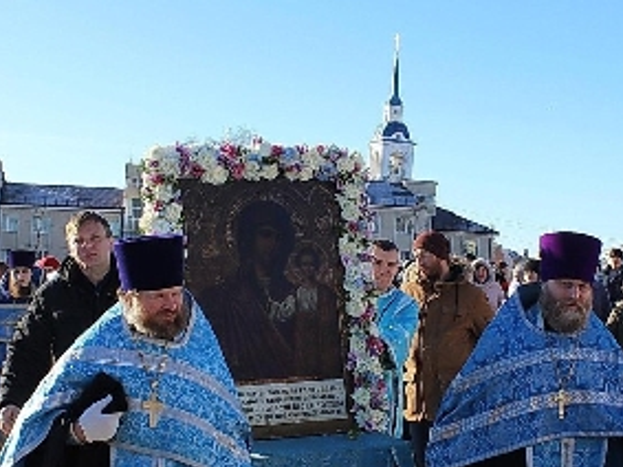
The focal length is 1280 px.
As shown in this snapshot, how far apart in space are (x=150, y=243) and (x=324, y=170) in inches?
66.9

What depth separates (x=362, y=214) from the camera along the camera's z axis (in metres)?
6.18

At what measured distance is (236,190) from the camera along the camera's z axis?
19.8 ft

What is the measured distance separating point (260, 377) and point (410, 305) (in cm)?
270

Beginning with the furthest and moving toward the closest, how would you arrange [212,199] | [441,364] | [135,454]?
[441,364] → [212,199] → [135,454]

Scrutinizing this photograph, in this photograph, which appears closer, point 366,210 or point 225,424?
point 225,424

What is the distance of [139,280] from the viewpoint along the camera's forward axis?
15.4 feet

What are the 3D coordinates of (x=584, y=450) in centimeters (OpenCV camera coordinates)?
(111, 88, 510)

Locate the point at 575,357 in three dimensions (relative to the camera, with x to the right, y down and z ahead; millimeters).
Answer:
(1074, 504, 5135)

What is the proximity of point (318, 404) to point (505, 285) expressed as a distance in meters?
12.9

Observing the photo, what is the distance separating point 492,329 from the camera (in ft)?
17.3

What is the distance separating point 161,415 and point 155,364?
0.19 meters

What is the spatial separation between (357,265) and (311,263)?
8.9 inches

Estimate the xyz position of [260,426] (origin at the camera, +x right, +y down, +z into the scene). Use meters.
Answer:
(-0.23, 0.88, 5.86)

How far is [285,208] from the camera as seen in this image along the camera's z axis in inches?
241

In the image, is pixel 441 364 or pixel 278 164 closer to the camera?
pixel 278 164

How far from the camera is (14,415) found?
549 centimetres

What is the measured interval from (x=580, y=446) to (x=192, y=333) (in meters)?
1.63

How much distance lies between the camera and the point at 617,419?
16.6 ft

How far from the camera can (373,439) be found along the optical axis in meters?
5.93

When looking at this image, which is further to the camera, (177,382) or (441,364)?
(441,364)

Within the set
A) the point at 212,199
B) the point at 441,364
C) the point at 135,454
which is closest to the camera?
the point at 135,454

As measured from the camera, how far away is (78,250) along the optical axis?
22.1 feet
